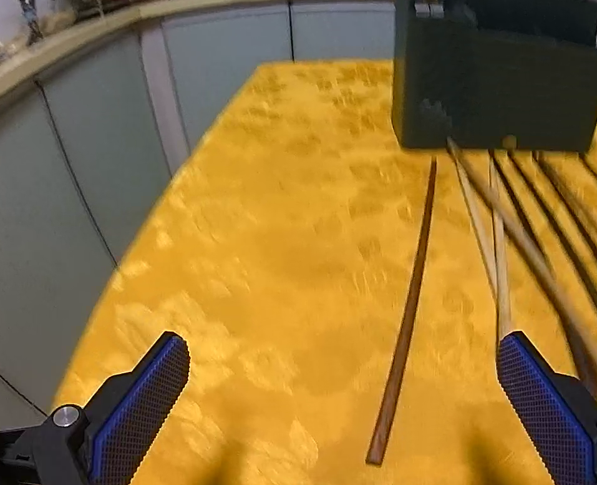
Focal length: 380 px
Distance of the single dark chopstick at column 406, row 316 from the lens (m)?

0.199

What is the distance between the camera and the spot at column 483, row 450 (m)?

0.138

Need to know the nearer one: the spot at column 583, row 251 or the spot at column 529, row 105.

spot at column 583, row 251

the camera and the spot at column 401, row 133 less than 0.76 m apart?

yes

